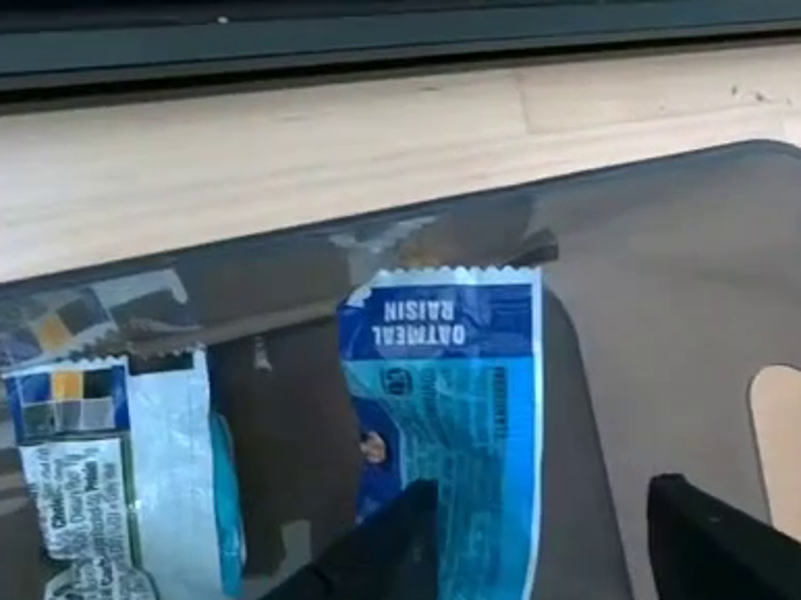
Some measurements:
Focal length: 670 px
sideways alignment to the blue-and-white bar at pixel <94, 488> (cm): left: 8
distance camera to the blue bar at pixel <455, 468> (cm): 10
